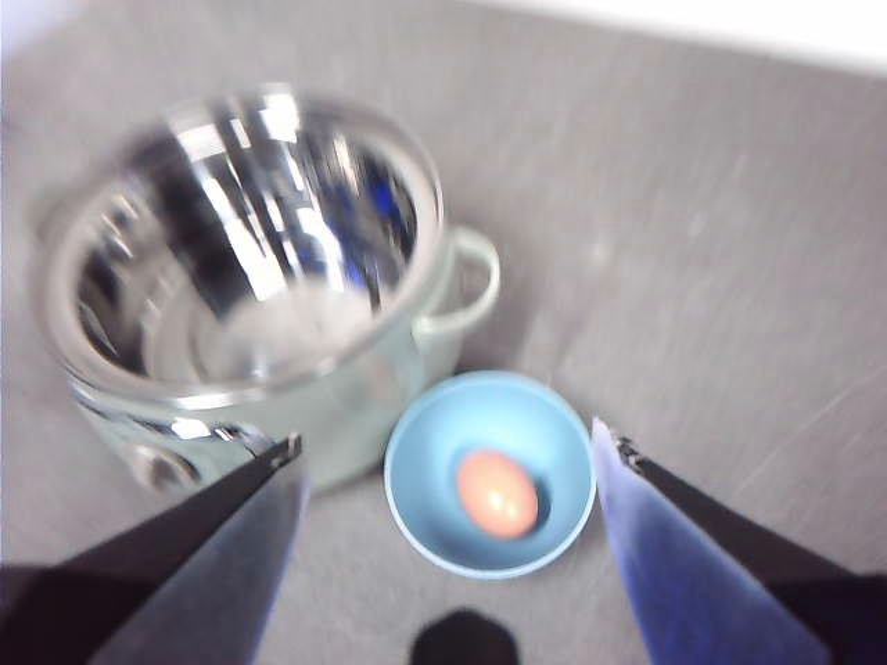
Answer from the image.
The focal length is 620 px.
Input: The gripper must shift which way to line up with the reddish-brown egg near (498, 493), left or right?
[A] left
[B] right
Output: B
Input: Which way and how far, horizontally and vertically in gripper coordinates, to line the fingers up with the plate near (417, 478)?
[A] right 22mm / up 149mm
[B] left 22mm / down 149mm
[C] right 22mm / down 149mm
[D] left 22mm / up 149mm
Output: B
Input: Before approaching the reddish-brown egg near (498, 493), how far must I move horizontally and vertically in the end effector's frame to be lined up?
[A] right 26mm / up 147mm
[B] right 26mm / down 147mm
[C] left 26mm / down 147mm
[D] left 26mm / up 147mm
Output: B
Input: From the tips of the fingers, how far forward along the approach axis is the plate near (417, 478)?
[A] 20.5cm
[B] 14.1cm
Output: A
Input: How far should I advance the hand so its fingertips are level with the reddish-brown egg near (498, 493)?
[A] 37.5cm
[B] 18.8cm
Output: B
